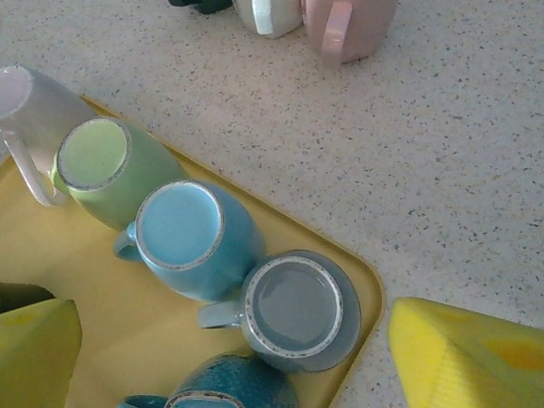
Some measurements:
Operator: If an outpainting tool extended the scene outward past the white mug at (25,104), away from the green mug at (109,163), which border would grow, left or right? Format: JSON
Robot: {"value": "left"}
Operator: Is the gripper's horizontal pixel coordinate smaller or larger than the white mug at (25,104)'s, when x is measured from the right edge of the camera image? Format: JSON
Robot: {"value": "smaller"}
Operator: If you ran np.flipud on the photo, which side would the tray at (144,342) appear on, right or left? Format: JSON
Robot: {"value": "left"}
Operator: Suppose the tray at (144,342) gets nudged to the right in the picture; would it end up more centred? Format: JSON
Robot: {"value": "yes"}
